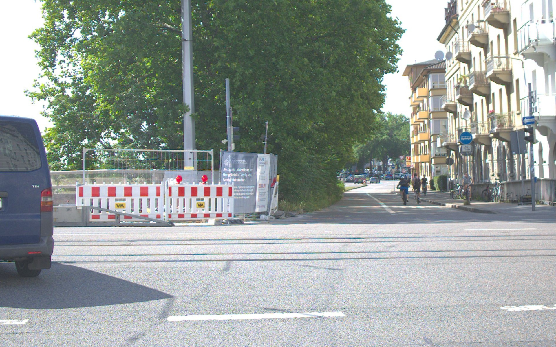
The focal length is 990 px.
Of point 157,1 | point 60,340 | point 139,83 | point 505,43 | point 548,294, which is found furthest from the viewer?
point 505,43

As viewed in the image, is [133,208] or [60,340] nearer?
[60,340]

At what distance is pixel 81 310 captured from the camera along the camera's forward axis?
9635 mm

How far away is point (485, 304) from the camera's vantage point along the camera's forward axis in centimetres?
968

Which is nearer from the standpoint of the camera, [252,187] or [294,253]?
[294,253]

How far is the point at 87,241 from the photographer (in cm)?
1759

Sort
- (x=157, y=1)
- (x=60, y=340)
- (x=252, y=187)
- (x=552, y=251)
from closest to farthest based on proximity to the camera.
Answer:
(x=60, y=340) → (x=552, y=251) → (x=252, y=187) → (x=157, y=1)

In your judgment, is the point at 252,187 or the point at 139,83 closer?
the point at 252,187

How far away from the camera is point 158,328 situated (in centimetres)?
867

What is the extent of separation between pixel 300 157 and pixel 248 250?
67.9 feet

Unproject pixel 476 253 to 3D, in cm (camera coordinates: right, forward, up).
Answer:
(287, 1421, -119)

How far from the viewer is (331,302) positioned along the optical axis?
9.93m

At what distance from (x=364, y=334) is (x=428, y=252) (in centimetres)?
624

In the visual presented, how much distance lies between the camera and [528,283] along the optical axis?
10956 mm

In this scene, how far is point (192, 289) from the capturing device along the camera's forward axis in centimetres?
1084

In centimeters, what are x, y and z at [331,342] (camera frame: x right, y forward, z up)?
(44, 796, -138)

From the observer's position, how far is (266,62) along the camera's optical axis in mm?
33924

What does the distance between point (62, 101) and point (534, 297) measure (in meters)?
31.5

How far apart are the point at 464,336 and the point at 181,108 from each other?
27225mm

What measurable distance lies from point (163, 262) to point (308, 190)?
29.3 meters

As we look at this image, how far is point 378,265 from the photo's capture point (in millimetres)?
12852

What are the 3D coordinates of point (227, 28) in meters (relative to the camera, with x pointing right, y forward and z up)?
(-1.78, 36.48, 5.18)

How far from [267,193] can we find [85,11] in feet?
50.2
